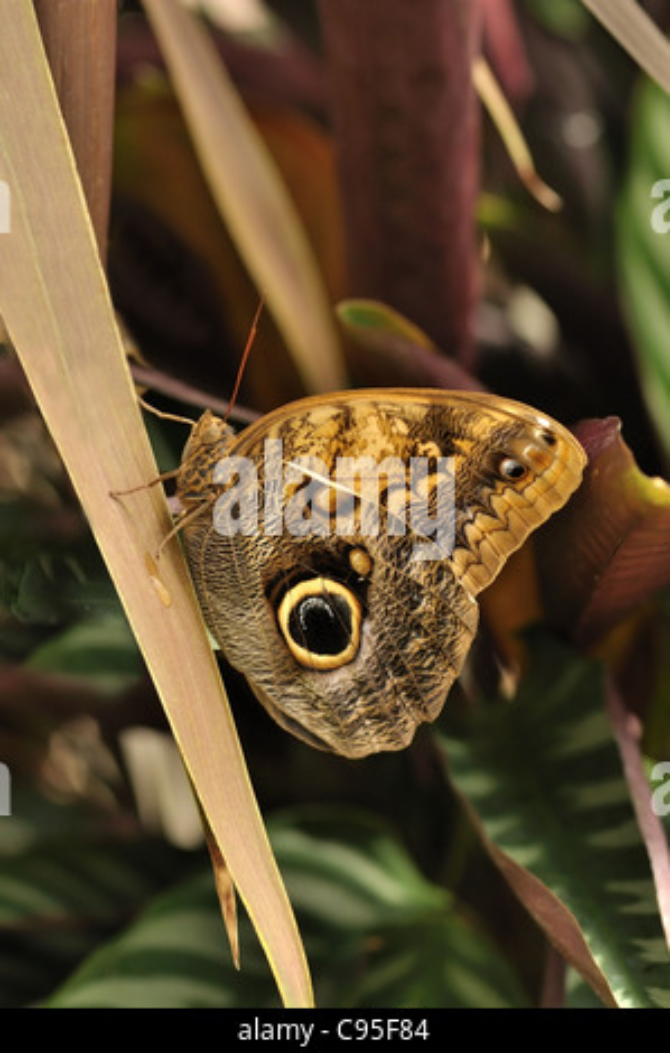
| lens-to-spot at (32, 88) distance | 11 in |
| lens-to-butterfly at (361, 545) distance | 12 in |
| lens-to-spot at (366, 599) distance | 12 in |
| lens-to-spot at (431, 90) distance | 15 in |
| lens-to-spot at (547, 662) distance | 15 in |
| the spot at (547, 662) ↔ the spot at (366, 599) distance | 3 in |
| spatial distance the spot at (32, 88) to the butterfly at (361, 545) | 4 in |
